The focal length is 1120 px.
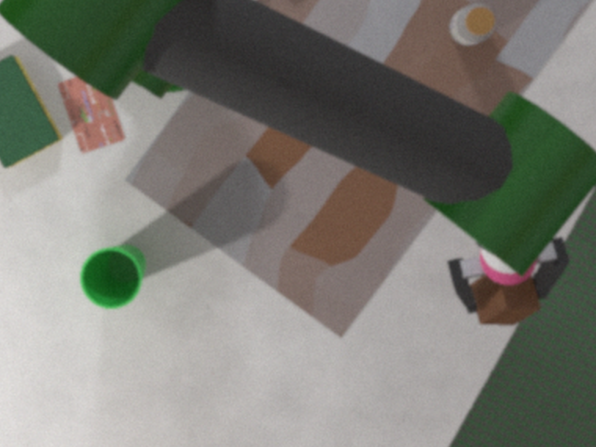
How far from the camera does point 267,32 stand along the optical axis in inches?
32.69

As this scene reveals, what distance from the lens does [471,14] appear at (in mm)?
1189

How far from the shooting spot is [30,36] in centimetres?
77.1

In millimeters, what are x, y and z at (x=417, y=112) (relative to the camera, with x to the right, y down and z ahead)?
(95, -88, 882)

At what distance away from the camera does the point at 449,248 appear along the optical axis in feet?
4.293

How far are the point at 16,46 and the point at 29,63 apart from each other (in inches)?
0.95

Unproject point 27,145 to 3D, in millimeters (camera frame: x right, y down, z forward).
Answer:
(-306, -89, 1269)

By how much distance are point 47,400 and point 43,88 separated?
36.4 centimetres

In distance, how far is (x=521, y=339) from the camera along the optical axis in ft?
7.386

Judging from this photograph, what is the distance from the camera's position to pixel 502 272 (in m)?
1.085

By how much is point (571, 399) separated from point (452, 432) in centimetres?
100.9

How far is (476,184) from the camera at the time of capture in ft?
2.991

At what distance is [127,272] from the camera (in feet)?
4.286

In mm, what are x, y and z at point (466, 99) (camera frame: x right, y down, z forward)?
(195, -143, 1290)

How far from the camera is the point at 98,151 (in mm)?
1296
